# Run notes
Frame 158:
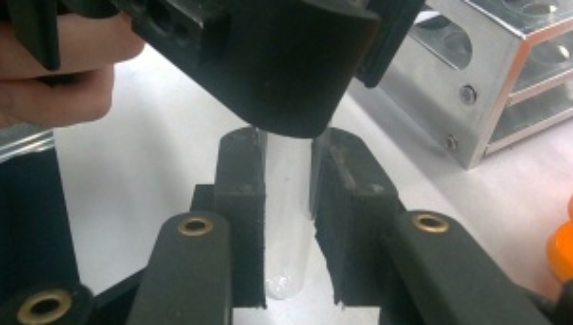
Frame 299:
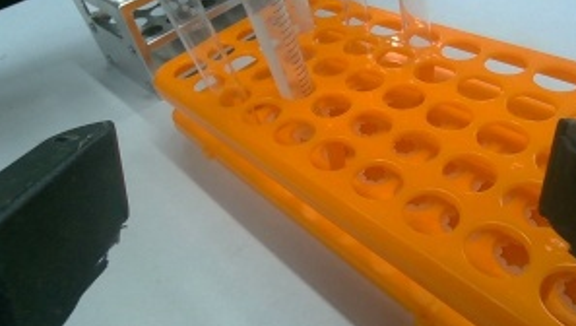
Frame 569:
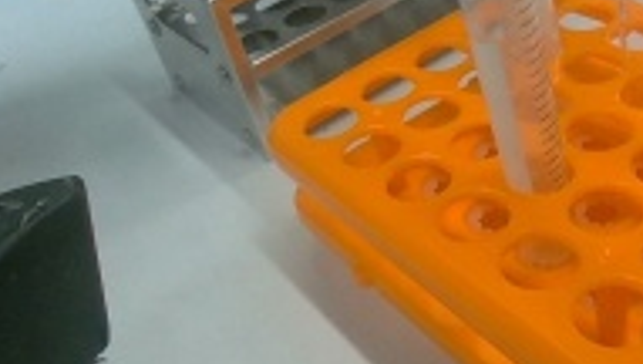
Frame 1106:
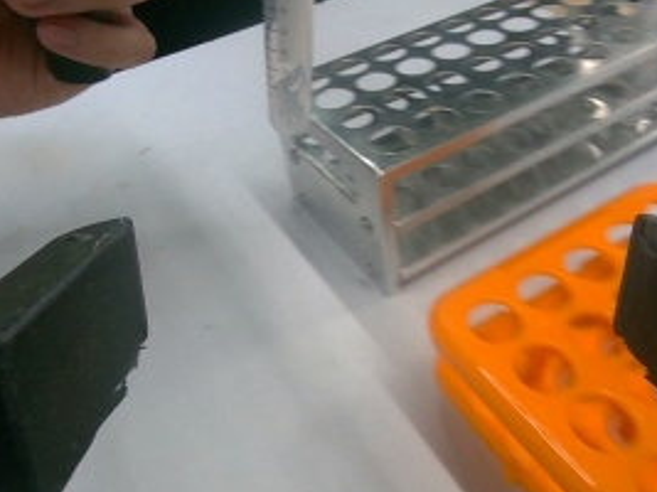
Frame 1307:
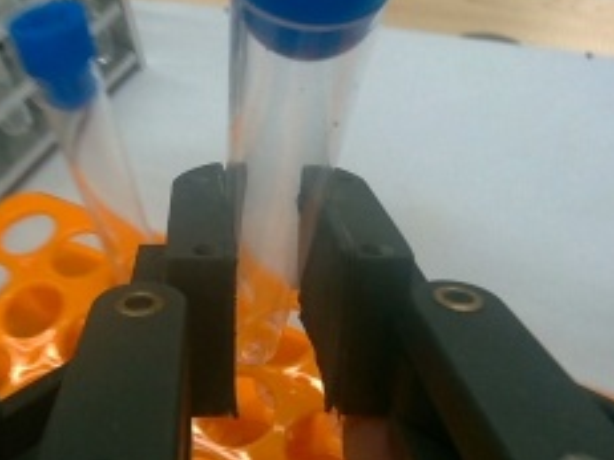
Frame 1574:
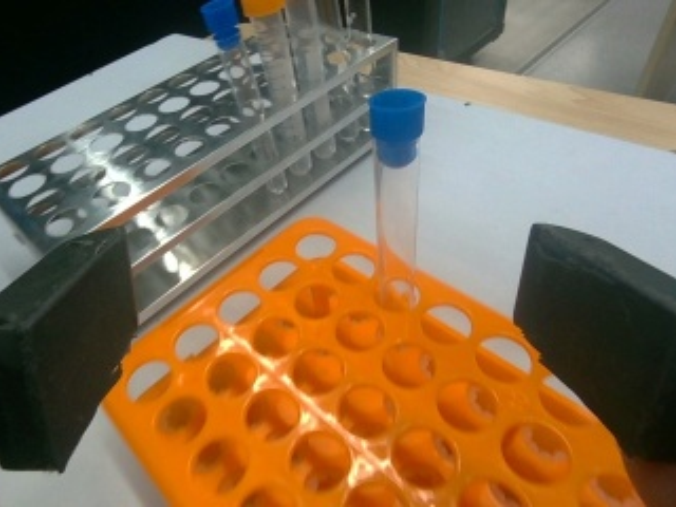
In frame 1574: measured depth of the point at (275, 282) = 8 inches
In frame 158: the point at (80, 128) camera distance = 9 inches
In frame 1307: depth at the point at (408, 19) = 15 inches
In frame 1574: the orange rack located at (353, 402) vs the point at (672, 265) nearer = The orange rack located at (353, 402)
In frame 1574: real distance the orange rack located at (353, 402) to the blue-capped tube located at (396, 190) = 3 inches
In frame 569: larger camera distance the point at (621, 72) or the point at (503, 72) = The point at (621, 72)
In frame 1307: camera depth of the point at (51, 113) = 5 inches
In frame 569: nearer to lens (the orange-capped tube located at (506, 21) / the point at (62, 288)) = The point at (62, 288)
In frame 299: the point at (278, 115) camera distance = 8 inches
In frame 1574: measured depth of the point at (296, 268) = 8 inches
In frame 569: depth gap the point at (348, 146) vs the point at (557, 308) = 3 inches
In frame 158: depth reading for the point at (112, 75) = 6 inches
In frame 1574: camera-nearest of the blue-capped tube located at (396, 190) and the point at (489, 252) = The blue-capped tube located at (396, 190)
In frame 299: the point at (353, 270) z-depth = 7 inches
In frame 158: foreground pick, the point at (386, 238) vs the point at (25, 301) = The point at (25, 301)
